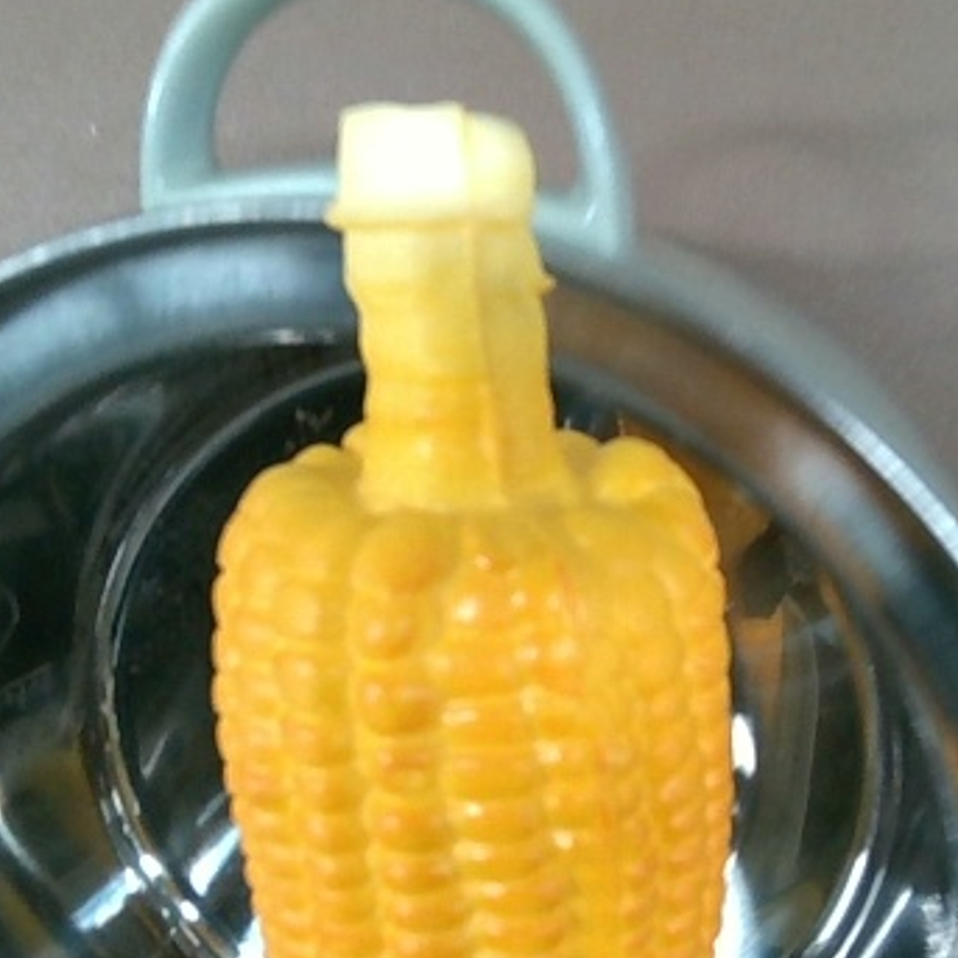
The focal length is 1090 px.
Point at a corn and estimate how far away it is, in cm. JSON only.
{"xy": [470, 643], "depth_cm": 9.4}
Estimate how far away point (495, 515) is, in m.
0.101
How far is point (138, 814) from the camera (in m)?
0.262
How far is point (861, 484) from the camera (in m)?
0.144
